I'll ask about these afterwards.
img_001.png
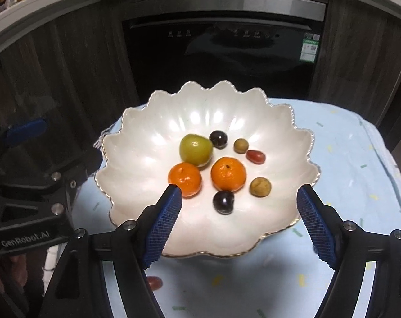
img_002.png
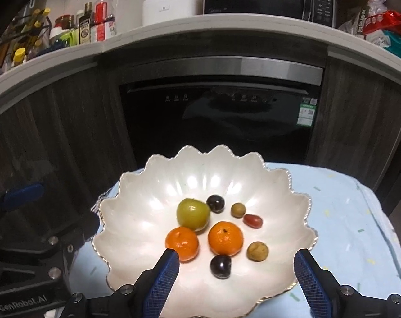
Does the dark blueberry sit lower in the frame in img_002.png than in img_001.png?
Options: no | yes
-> yes
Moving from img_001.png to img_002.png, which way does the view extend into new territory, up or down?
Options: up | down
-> up
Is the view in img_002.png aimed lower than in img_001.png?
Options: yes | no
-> no
